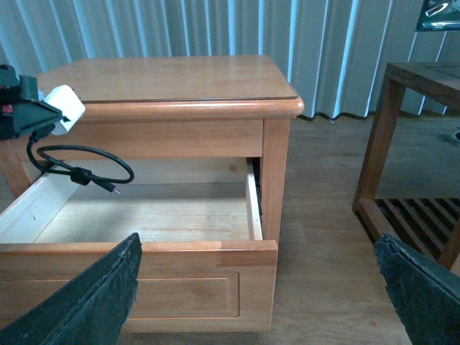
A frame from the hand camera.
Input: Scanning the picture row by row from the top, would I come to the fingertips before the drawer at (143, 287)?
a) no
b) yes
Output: b)
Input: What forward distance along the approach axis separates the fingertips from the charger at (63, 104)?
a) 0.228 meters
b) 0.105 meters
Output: a)
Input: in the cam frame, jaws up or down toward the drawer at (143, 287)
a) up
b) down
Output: b)
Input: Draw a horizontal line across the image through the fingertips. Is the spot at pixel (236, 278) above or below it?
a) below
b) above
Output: a)
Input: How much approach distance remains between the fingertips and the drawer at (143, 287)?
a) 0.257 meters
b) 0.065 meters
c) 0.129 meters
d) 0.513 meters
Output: c)
